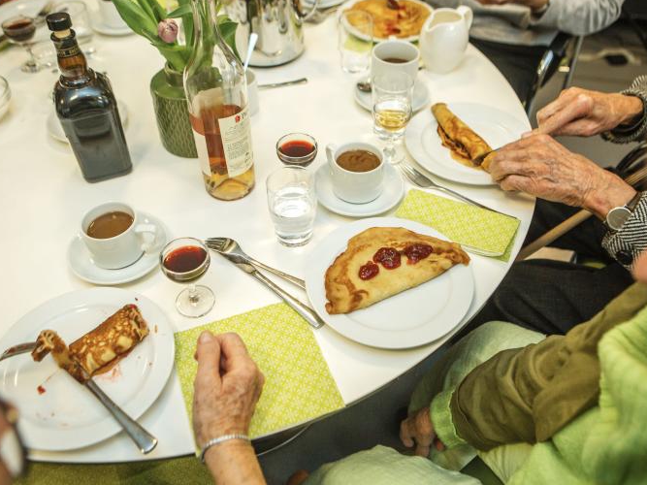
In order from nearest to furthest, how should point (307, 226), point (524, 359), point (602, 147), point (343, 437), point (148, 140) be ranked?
point (524, 359) → point (307, 226) → point (148, 140) → point (343, 437) → point (602, 147)

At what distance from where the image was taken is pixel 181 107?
51.0 inches

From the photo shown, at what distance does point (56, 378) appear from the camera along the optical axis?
95 cm

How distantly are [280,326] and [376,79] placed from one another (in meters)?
0.81

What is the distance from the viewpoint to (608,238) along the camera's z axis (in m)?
1.27

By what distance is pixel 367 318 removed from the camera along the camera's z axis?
1.04m

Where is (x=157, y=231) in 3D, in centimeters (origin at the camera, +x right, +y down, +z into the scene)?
(-36, -2, 119)

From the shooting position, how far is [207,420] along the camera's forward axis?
0.89 meters

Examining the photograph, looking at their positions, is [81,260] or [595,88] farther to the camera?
[595,88]

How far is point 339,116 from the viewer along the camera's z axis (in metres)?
1.55

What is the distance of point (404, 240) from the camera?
1138 mm

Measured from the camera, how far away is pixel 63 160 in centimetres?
141

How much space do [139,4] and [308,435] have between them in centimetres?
136

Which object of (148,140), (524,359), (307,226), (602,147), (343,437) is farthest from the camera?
(602,147)

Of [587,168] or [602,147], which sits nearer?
[587,168]

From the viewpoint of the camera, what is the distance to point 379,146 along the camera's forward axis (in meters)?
1.45

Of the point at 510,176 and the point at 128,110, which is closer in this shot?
the point at 510,176

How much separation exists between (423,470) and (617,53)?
3.48 meters

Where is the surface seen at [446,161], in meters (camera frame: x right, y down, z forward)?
(0.32, -0.21, 1.39)

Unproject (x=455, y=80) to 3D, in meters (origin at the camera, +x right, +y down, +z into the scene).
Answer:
(0.41, -0.51, 1.70)

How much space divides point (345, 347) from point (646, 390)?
503 millimetres

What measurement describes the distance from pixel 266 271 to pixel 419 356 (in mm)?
364

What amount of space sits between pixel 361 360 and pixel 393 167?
1.82 feet
